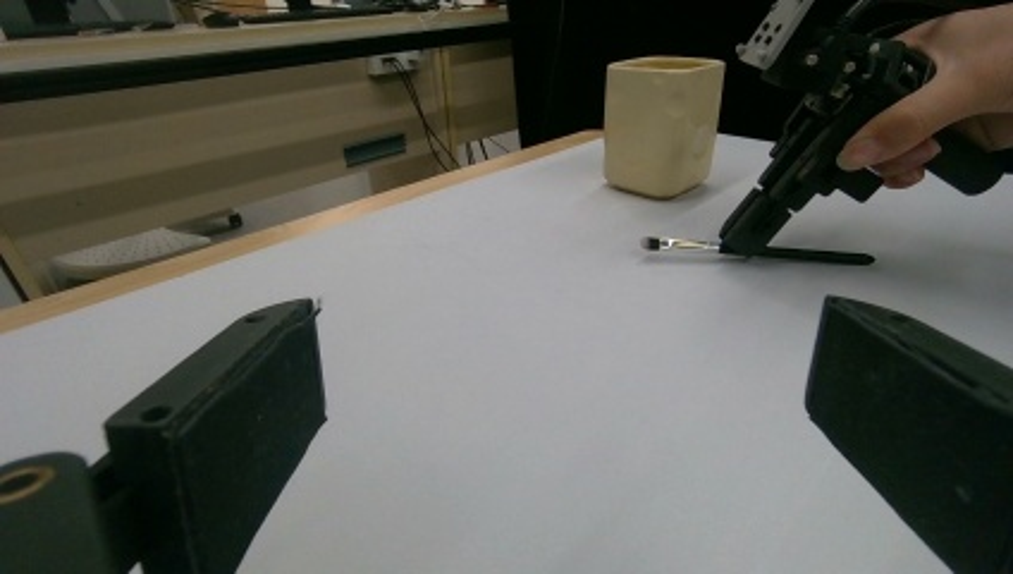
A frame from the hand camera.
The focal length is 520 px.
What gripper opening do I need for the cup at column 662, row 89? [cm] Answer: 9.7
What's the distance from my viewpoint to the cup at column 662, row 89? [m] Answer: 0.416
